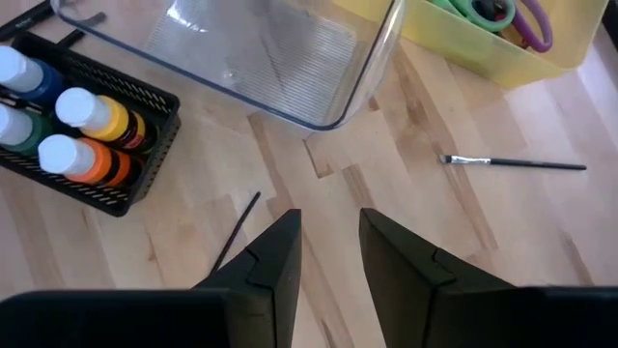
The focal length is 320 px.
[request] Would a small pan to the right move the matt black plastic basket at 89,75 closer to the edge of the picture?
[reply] Yes.
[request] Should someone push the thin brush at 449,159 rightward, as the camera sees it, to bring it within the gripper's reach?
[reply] No.
